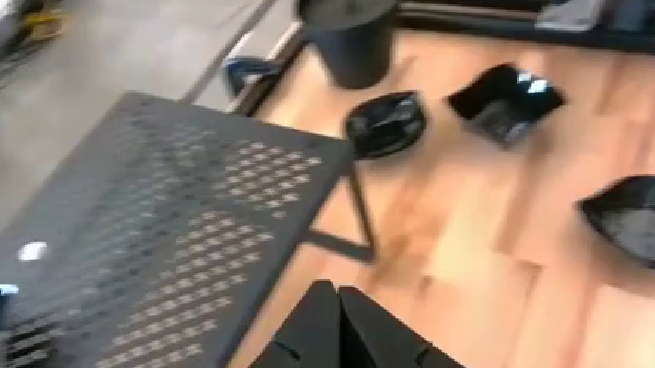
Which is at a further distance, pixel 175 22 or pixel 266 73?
pixel 175 22

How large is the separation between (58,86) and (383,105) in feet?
7.694

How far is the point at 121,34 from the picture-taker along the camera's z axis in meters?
2.510

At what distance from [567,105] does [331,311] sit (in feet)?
1.625

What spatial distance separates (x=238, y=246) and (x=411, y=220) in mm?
213

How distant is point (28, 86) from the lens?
242.0cm

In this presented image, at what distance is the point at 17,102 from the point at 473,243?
8.546 feet

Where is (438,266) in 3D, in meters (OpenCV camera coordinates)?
(0.097, 0.074, 0.426)

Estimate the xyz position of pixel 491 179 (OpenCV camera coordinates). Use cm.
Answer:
(15.7, -0.3, 47.2)

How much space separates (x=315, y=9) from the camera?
1.836 ft

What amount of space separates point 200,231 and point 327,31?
0.298 metres

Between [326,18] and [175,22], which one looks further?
[175,22]

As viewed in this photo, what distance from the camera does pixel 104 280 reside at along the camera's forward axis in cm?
30.4

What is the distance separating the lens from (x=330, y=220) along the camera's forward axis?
18.95 inches

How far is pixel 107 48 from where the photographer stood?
2459mm

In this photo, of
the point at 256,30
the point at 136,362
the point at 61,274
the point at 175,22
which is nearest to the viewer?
the point at 136,362

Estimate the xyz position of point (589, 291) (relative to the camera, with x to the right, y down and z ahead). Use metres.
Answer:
(0.207, 0.086, 0.386)

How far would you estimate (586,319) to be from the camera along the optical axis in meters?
0.373

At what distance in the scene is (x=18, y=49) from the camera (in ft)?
8.830

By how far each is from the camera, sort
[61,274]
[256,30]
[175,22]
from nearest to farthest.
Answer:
1. [61,274]
2. [256,30]
3. [175,22]

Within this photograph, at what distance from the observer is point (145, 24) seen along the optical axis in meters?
2.517

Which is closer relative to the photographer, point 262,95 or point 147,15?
point 262,95

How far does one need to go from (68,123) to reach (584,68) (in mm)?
2177
